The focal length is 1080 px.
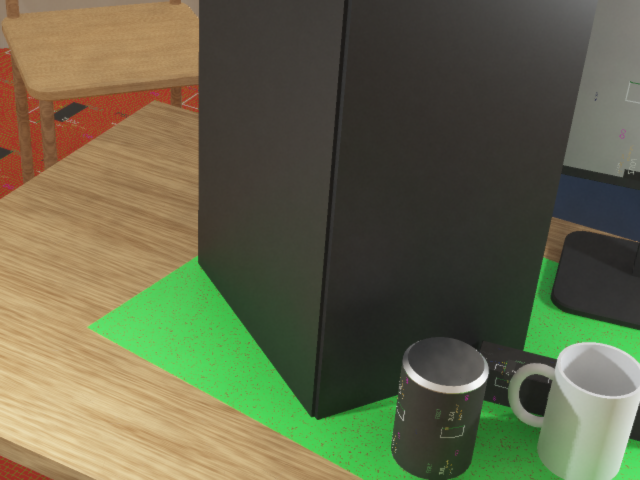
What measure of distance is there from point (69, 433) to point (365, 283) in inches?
11.88

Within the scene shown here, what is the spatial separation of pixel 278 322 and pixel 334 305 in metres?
0.11

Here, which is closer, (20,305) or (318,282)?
(318,282)

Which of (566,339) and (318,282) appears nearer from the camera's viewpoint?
(318,282)

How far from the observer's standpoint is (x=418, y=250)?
957 mm

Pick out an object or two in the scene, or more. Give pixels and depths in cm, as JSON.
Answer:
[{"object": "can", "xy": [438, 408], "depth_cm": 90.4}]

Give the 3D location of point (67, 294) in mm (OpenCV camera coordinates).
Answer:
(-270, 58, 1153)

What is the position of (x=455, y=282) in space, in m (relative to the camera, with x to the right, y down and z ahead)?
(0.126, 0.040, 1.003)

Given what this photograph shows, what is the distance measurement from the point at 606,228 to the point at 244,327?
68.5 centimetres

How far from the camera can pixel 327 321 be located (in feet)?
3.11

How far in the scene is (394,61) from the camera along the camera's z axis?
2.742ft

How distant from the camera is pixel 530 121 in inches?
37.02

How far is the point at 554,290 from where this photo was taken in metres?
1.20

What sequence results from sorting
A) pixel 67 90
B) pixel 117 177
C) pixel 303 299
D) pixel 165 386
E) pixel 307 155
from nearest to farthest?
1. pixel 307 155
2. pixel 303 299
3. pixel 165 386
4. pixel 117 177
5. pixel 67 90

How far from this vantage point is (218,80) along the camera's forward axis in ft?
3.43

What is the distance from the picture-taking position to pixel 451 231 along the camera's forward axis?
3.166 feet

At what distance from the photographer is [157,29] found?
2442mm

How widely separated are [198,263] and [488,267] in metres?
0.36
